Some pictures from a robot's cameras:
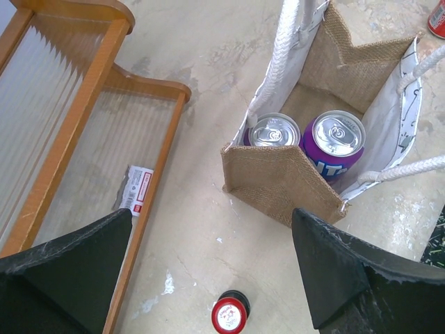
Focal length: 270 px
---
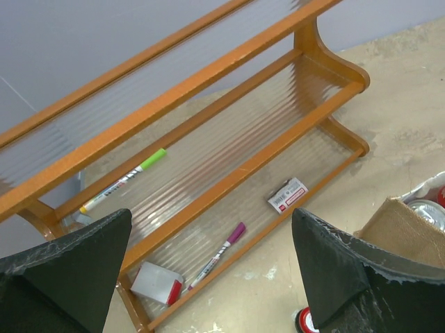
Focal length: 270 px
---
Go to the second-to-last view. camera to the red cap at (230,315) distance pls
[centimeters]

26.7

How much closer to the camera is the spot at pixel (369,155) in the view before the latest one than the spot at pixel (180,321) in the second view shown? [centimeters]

12.1

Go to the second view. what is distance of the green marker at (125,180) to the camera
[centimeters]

38.3

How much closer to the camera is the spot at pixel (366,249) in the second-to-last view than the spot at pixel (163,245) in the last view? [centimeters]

40.3

